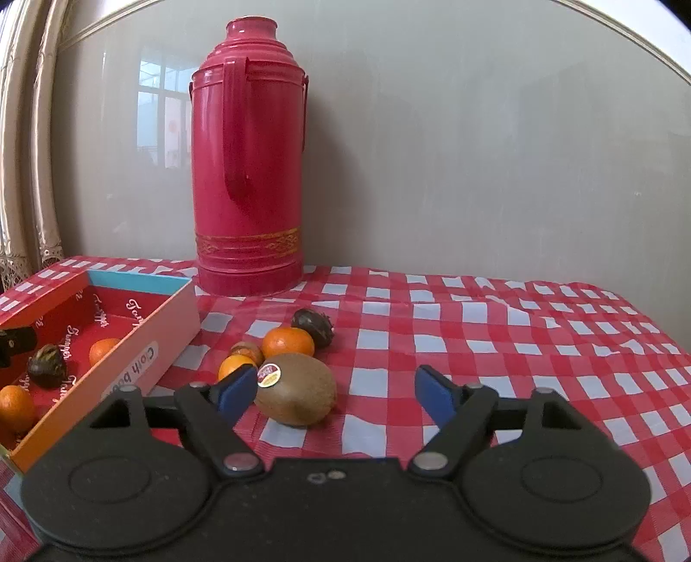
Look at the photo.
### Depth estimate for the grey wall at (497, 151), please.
16.5 in

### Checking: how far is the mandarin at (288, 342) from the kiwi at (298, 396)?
2.5 in

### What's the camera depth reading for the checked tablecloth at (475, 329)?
12.9 in

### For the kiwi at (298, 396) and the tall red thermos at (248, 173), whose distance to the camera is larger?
the tall red thermos

